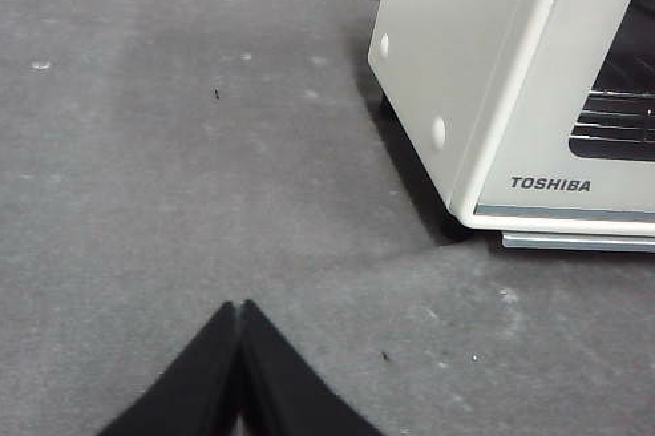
range to the toaster oven @ <512, 52> from gripper tips = 19.9 cm.
